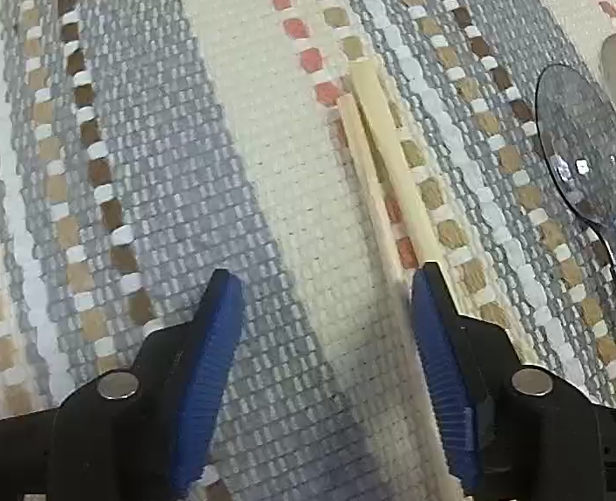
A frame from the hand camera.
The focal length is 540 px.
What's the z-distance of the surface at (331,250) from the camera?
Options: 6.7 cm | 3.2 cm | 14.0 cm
14.0 cm
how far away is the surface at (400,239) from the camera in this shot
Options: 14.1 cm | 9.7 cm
14.1 cm
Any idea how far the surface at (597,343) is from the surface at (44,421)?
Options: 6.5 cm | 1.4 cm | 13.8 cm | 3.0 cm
13.8 cm
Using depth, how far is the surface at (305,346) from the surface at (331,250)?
2.6 cm
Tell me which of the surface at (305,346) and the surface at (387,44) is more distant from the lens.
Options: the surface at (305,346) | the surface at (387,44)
the surface at (387,44)
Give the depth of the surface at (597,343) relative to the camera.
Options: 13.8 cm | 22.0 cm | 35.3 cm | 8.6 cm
13.8 cm
